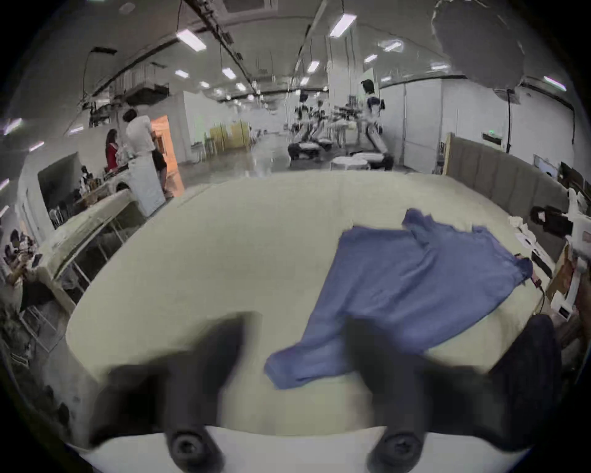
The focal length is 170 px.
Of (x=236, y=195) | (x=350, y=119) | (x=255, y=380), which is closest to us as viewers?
(x=255, y=380)

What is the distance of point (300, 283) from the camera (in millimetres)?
326

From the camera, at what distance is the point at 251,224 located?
530 mm

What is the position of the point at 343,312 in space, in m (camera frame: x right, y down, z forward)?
(0.079, 0.124, 0.263)

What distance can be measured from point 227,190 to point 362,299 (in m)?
0.827

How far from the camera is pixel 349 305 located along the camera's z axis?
0.274m

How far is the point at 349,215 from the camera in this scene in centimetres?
53.6

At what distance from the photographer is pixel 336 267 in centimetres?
34.8

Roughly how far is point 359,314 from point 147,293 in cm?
46.3

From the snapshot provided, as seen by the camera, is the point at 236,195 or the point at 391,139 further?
the point at 391,139

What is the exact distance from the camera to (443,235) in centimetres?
38.1

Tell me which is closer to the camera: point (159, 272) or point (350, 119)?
point (159, 272)

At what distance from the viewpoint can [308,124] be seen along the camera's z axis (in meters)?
3.226

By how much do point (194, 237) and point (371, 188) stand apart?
29.68 inches

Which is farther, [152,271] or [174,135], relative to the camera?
[174,135]

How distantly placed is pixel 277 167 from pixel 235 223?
10.091ft

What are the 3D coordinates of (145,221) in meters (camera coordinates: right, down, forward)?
(-1.593, -0.163, 1.408)

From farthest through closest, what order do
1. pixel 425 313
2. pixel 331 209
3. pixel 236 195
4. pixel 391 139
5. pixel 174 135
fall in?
pixel 174 135, pixel 391 139, pixel 236 195, pixel 331 209, pixel 425 313

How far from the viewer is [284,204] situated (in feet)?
2.082

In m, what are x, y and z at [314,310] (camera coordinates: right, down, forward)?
(0.030, 0.121, 0.273)

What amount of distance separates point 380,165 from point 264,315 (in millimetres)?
2702

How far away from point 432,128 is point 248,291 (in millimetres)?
3308

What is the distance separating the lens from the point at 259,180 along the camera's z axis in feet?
3.089
